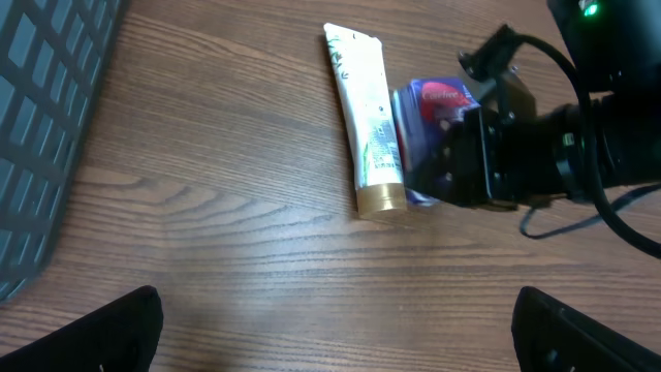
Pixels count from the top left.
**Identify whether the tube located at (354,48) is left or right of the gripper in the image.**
right

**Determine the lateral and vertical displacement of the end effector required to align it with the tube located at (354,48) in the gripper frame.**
right by 0.024 metres, then up by 0.048 metres

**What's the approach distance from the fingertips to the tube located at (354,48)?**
0.315 metres

